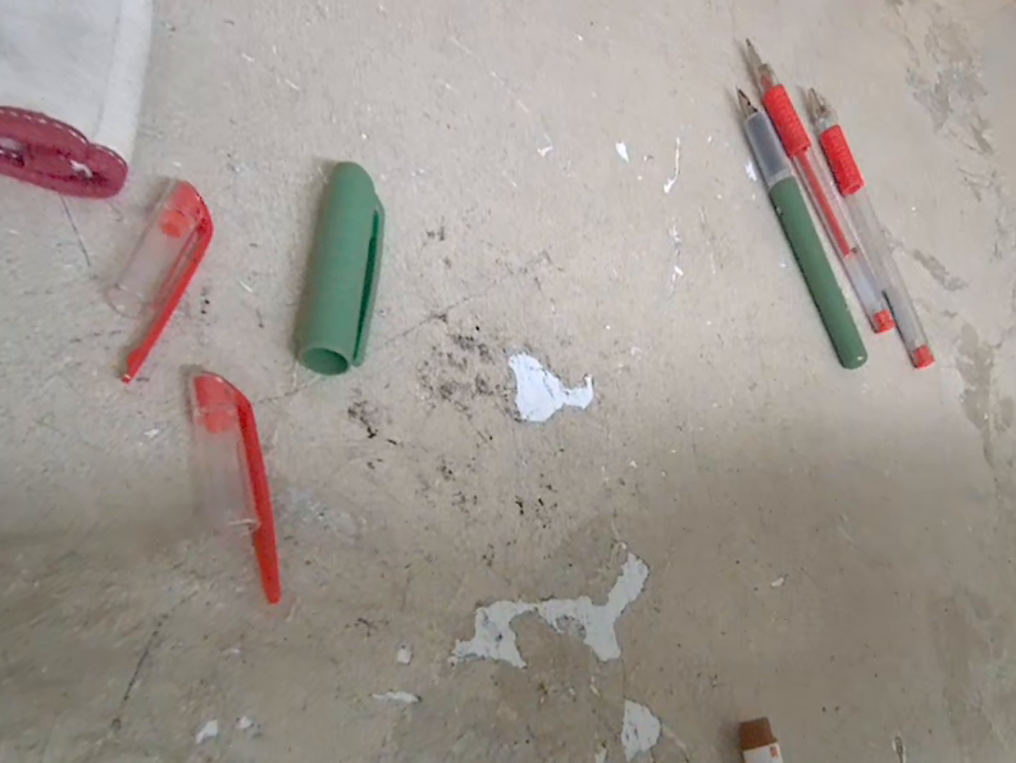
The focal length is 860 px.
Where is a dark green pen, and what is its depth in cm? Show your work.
Location: (773, 164)
Opposite edges: (743, 92), (859, 366)
Apparent size = √((859 − 743)² + (366 − 92)²) = 298 px
Real size ≈ 12.5 cm
Depth = focal length × real size / apparent size = 860 × 12.5 / 298 = 36.1 cm
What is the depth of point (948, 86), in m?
0.518
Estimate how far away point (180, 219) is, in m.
0.206
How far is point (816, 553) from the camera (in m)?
0.309
